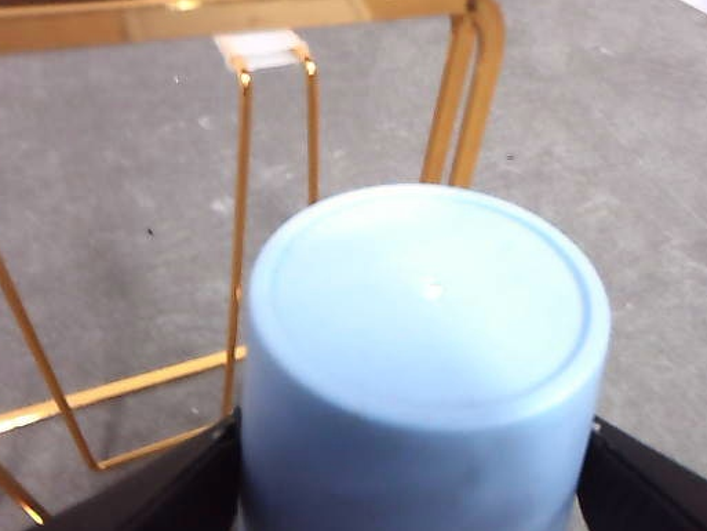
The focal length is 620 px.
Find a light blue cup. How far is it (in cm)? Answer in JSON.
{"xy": [429, 323], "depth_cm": 9.2}
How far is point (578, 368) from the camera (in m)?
0.090
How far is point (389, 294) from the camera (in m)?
0.094
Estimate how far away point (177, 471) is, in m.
0.103
